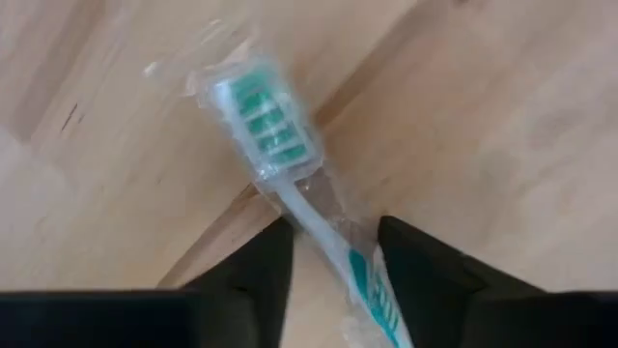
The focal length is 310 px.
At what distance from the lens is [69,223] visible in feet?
0.359

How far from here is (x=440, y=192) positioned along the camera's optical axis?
0.340 ft

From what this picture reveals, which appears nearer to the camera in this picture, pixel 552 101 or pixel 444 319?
pixel 444 319

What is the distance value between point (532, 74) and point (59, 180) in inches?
6.11

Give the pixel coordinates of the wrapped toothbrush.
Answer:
(289, 159)

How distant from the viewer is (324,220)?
0.098 metres

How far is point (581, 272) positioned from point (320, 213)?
0.320ft

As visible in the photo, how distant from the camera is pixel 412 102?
9.5 centimetres

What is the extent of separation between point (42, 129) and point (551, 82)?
0.160m

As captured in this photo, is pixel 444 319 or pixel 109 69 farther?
pixel 109 69

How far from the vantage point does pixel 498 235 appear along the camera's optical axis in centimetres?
10.8

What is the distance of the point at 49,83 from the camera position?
0.096 meters

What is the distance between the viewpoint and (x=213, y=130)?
0.099 metres

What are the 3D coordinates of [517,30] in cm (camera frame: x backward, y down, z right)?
(-8.9, -4.2, 5.9)

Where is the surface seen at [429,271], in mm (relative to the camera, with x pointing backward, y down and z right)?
(-71, 22, 27)

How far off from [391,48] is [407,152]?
3.2cm

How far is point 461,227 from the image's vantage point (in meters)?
0.107

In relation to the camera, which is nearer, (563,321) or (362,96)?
(563,321)
